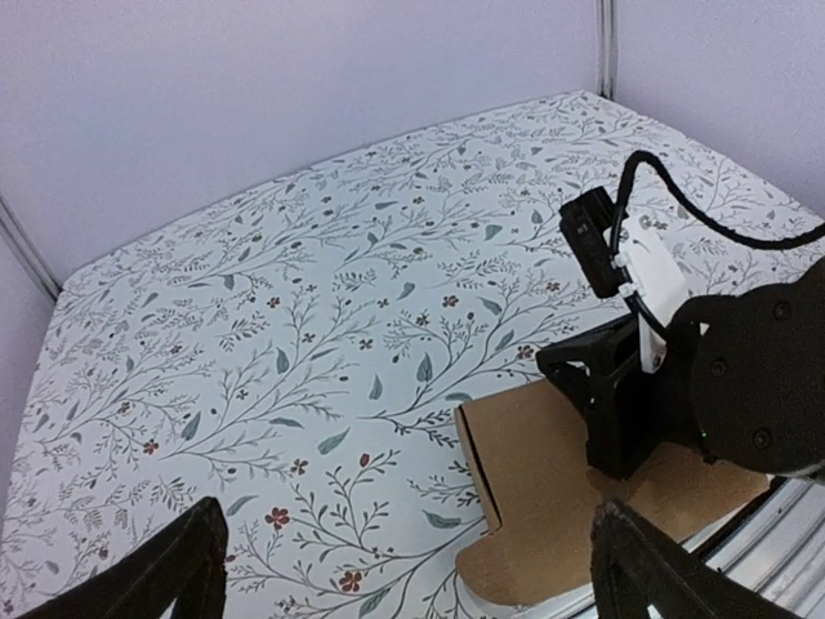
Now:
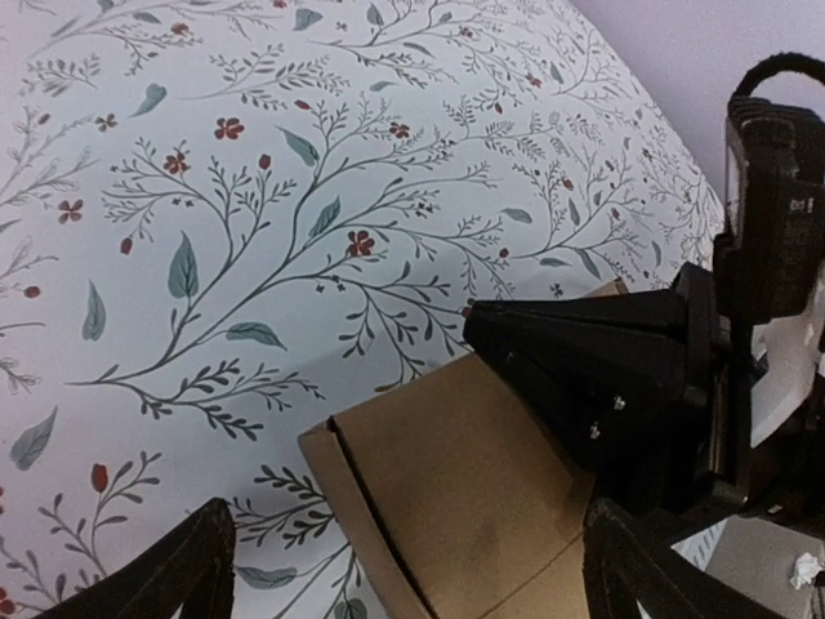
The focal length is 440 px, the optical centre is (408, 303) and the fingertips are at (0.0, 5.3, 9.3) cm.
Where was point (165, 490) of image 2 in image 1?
[398, 468]
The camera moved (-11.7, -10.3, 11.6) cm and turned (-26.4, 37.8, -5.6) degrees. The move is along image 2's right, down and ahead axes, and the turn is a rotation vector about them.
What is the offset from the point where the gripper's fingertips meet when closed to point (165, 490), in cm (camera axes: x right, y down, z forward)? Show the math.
In image 1: (398, 468)
Lens distortion: too large to triangulate
Depth by eye ≈ 14.7 cm
Right of the camera ≈ -9.7 cm
Down from the camera ≈ 7.5 cm
From the fingertips = (right, down, depth) − fingertips = (-9.7, 7.5, 14.7) − (0.0, 5.3, 9.3) = (-9.7, 2.2, 5.4) cm
If I closed now, would that point be between the fingertips? no
